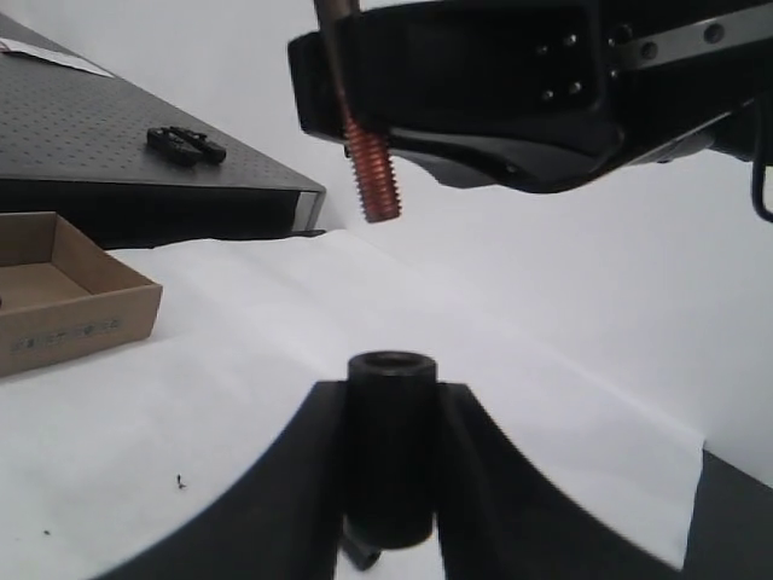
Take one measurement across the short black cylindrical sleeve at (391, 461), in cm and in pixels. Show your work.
Physical size: about 3.5 cm
Opposite edges: (391, 351), (391, 549)
Size in the image = 549 - 351 = 198 px
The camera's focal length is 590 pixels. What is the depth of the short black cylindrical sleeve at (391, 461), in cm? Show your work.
Depth = focal length * physical size / size in the image = 590 * 3.5 / 198 = 10.4 cm
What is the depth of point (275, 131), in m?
1.030
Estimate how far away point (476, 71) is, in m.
0.138
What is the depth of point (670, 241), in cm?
71.5
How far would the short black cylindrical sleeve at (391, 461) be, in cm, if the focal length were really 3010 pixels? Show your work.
Depth = focal length * physical size / size in the image = 3010 * 3.5 / 198 = 53.2 cm
